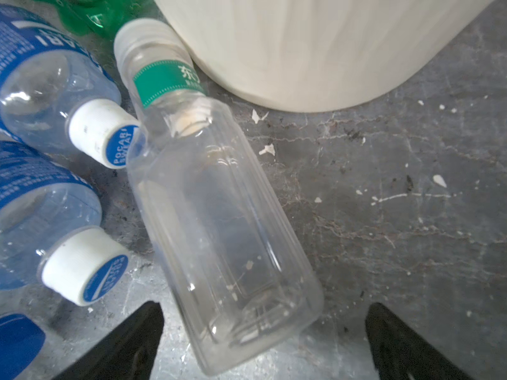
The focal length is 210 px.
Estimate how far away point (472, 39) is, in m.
0.15
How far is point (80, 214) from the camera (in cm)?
11.8
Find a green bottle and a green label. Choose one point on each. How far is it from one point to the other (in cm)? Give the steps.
Green bottle: at (98, 16), depth ≈ 14.0 cm
Green label: at (168, 75), depth ≈ 10.7 cm
Difference in the image plane ≈ 8.0 cm
Depth difference = 14.0 − 10.7 = 3.3 cm
Straight-line distance = √(difference in the image plane² + depth difference²) = √(8.0² + 3.3²) = 8.7 cm
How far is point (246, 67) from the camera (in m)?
0.11
